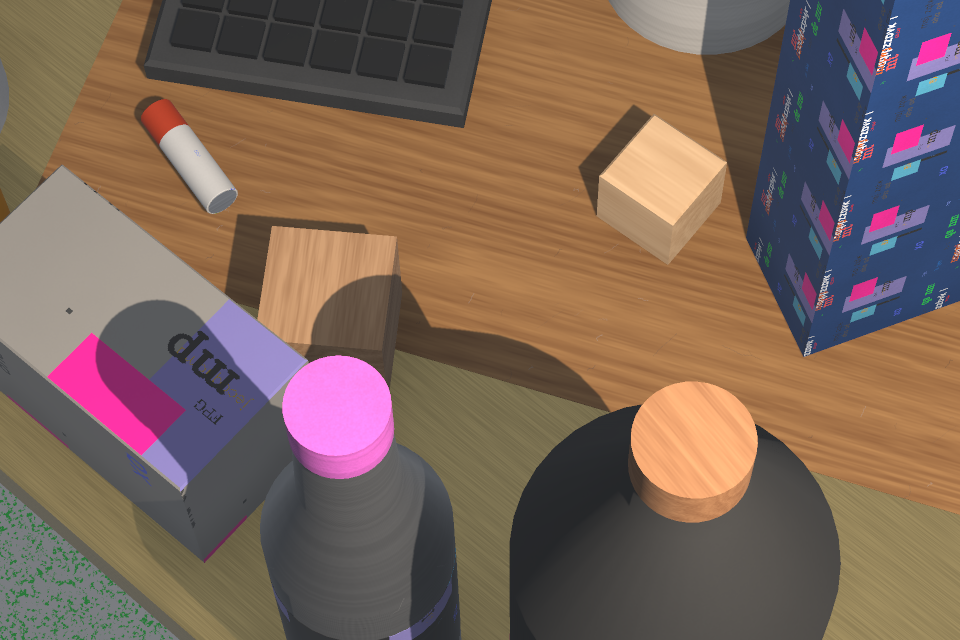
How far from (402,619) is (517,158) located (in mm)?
267

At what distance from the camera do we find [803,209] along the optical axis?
859 mm

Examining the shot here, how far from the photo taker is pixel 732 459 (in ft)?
1.88

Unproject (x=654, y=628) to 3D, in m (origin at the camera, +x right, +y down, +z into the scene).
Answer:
(0.044, 0.077, 0.610)

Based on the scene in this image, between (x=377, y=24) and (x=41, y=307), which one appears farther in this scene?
(x=377, y=24)

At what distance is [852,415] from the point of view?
0.92m

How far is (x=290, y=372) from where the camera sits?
0.84 m

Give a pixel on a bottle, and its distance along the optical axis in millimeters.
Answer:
[357, 518], 703 millimeters

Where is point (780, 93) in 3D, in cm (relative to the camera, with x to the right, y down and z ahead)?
(10.4, -7.8, 83.9)

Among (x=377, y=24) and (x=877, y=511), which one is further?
(x=377, y=24)

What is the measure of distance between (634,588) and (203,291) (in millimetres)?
298

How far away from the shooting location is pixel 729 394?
22.84 inches

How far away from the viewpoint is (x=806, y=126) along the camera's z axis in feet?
2.70

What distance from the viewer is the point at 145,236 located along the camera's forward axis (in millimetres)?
869

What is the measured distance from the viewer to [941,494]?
2.954 ft

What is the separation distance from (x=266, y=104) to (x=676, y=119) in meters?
0.16

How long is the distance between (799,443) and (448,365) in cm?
13.6

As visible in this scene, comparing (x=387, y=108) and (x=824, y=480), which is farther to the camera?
(x=387, y=108)
